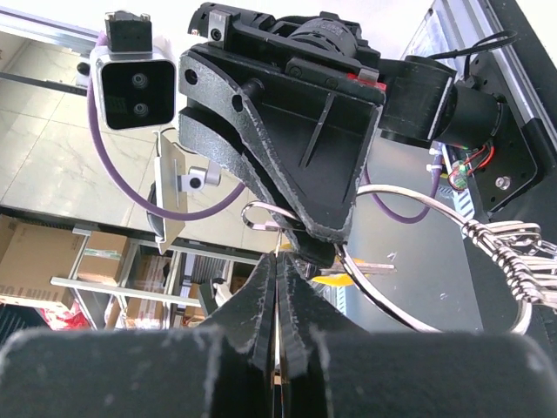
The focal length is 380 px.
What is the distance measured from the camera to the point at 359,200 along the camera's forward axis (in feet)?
2.424

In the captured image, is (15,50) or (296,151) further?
(15,50)

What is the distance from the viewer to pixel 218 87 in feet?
0.578

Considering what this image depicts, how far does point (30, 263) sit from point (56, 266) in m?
0.148

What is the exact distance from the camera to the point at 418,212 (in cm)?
52.3

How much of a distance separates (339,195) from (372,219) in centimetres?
53.2

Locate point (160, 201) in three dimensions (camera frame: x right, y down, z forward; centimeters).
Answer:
(-18.0, -1.1, 57.5)

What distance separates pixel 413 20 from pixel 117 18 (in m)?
0.579

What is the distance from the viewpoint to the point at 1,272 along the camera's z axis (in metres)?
2.263

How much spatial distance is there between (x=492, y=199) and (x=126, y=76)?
1.166 ft

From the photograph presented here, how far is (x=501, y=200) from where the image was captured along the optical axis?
367 millimetres

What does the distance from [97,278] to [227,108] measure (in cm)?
245.4

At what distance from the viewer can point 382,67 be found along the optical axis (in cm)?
36.6

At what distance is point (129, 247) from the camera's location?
248.2cm

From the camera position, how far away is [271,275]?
0.372 ft

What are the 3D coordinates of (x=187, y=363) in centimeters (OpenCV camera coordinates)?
(-0.8, 1.3, 3.1)

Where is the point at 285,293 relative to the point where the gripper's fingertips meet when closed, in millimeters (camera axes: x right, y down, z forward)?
(2, 3, -53)

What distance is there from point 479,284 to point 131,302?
2.438 metres

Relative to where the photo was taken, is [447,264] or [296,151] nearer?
[296,151]

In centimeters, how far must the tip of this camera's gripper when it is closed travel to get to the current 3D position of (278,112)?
7.2

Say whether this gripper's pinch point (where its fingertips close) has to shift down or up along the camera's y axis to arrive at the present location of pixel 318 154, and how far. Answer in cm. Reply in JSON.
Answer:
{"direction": "up", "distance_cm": 4.3}

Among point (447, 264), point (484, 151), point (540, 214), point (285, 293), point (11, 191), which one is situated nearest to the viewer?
point (285, 293)

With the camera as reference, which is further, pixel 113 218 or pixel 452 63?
pixel 113 218

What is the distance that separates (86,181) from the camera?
2.597 metres

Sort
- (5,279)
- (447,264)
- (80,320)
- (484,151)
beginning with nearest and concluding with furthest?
(484,151)
(447,264)
(5,279)
(80,320)

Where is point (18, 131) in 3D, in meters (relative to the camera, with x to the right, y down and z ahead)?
(-1.860, -0.551, 2.684)

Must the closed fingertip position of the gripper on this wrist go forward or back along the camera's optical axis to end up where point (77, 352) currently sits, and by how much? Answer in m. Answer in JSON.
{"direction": "back", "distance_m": 0.118}
